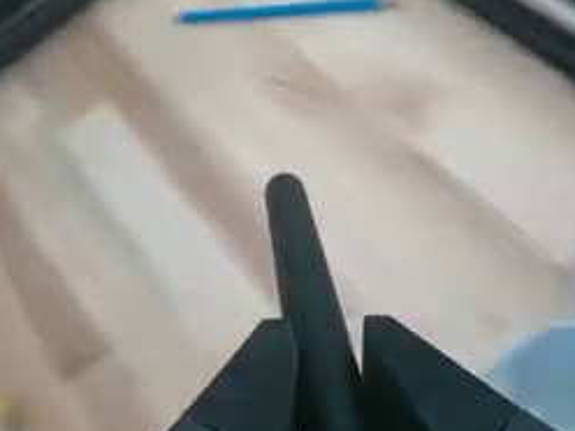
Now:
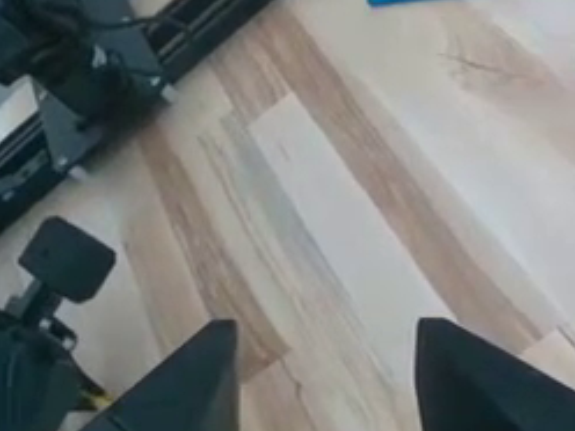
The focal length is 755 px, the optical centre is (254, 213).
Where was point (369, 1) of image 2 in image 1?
[177, 19]
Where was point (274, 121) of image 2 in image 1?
[87, 129]
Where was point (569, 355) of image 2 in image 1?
hidden
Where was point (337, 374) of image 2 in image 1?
[162, 365]
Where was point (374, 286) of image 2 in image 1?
[194, 281]
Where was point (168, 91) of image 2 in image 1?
out of view
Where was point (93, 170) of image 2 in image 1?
out of view
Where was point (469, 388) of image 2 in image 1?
on the gripper
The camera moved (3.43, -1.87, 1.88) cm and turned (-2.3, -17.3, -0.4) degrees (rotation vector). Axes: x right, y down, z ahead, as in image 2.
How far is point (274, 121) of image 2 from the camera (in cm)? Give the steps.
In image 1: (87, 129)
Lens distortion: small
Without the rotation = (87, 129) rotated by (2.3, 17.3, 0.4) degrees = (318, 100)
Disparity in x = 318 - 274 = 44 px
Pixels from centre = 318 - 254 = 64 px
Depth = (focal length · move right - pixels from centre · move ahead) / disparity = (755 · 3.43 - 64 · 1.88) / 44 = (2589.65 - 120.32) / 44 = 2469.33 / 44 = 56.1 cm
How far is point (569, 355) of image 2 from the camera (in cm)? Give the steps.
In image 1: hidden, so can't triangulate
Depth ≈ 36.3 cm
